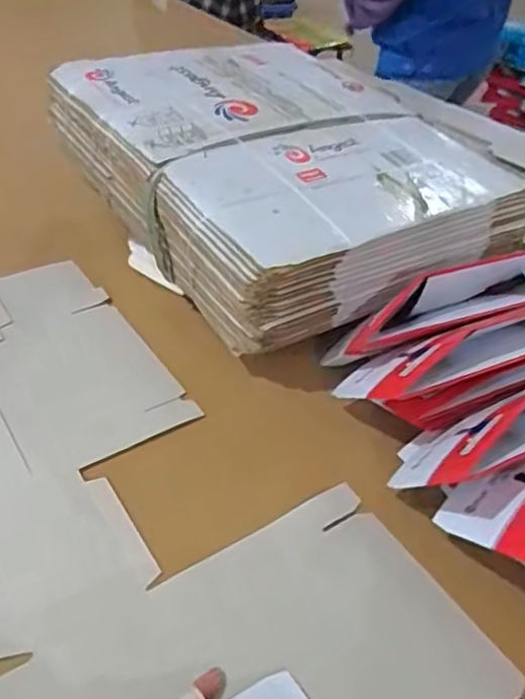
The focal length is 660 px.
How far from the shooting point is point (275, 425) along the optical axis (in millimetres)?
661

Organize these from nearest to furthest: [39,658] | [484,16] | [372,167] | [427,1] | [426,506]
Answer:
[39,658] → [426,506] → [372,167] → [427,1] → [484,16]

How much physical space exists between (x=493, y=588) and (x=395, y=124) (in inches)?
23.83

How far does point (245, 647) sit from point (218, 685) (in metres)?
0.032

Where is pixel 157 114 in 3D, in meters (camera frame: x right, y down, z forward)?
(-0.127, -0.286, 0.775)

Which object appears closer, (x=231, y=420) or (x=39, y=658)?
(x=39, y=658)

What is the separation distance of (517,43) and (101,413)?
2.263 meters

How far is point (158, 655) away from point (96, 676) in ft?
0.144

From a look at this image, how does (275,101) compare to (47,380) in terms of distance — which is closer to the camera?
(47,380)

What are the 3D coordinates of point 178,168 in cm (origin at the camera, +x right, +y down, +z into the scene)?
(-9.2, -20.0, 70.8)

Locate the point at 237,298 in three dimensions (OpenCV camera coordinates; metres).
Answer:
(-0.024, -0.050, 0.636)

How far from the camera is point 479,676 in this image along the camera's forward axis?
50.2cm

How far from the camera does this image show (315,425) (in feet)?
2.195

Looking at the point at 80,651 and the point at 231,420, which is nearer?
the point at 80,651

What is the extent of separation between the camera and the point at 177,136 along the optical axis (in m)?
0.751

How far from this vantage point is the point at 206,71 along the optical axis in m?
0.925

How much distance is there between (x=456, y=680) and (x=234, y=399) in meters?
0.304

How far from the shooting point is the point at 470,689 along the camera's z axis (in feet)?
1.621

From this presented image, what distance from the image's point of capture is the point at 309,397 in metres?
0.695

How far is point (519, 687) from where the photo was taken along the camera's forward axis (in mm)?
500

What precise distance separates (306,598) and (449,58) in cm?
158.3

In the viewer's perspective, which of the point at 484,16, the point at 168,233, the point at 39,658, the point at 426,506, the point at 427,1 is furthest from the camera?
the point at 484,16

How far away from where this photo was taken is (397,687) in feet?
1.599
